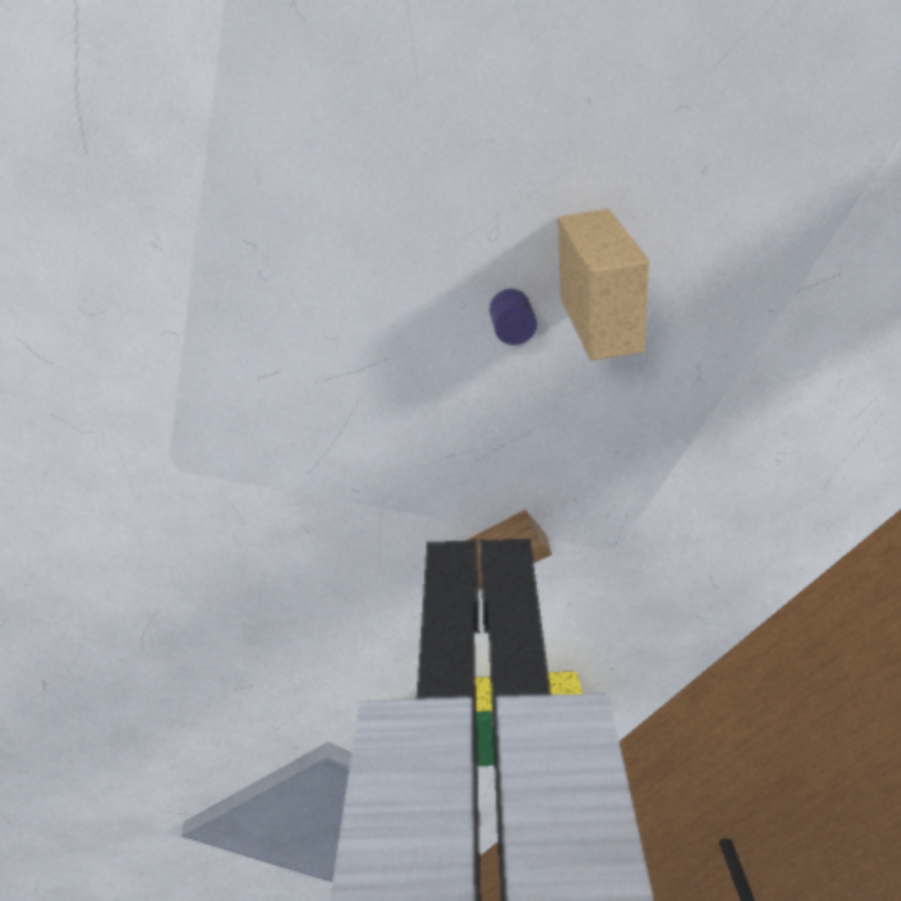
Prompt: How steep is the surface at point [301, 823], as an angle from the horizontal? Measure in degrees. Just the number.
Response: 0

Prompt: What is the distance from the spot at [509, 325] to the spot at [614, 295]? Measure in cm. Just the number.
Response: 5.4

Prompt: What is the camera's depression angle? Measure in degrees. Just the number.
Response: 51

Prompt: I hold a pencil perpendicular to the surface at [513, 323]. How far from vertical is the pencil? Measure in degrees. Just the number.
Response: 0

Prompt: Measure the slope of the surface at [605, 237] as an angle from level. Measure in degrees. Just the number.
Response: 90

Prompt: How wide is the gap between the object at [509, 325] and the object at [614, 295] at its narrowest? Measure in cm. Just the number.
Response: 1.3

